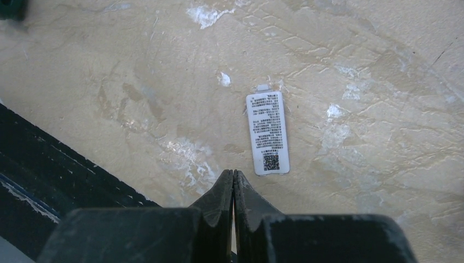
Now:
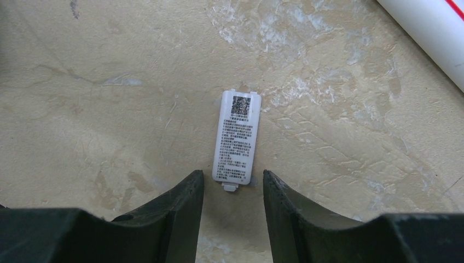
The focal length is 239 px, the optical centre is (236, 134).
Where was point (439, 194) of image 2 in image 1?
[421, 73]
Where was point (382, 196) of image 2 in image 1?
[358, 82]
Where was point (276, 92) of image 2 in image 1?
out of view
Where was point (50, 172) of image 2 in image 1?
[65, 91]
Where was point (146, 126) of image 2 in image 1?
[135, 42]
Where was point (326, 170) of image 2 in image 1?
[295, 61]
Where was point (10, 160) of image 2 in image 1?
[39, 85]
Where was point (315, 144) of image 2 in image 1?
[281, 36]
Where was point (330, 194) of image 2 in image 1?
[302, 85]
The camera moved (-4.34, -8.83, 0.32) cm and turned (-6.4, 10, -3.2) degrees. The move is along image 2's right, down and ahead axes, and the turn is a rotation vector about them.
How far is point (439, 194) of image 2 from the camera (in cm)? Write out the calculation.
Same point in image 1: (421, 73)
Lens distortion: small
Corrected for the turn = (421, 73) rotated by (6.4, -10, 3.2) degrees = (369, 61)
Disparity in y = 61 - 194 = -133 px
Pixels from centre = 61 - 134 = -73 px
Depth = (focal length * move down - pixels from centre * move ahead) / disparity = (239 * (-8.83) - (-73) * 0.32) / (-133) = (-2110.37 - (-23.36)) / (-133) = -2087.01 / (-133) = 15.7 cm
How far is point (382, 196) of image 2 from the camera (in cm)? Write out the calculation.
Same point in image 1: (358, 82)
Lens distortion: small
Corrected for the turn = (358, 82) rotated by (6.4, -10, 3.2) degrees = (315, 64)
Disparity in y = 64 - 196 = -132 px
Pixels from centre = 64 - 134 = -70 px
Depth = (focal length * move down - pixels from centre * move ahead) / disparity = (239 * (-8.83) - (-70) * 0.32) / (-132) = (-2110.37 - (-22.4)) / (-132) = -2087.97 / (-132) = 15.8 cm
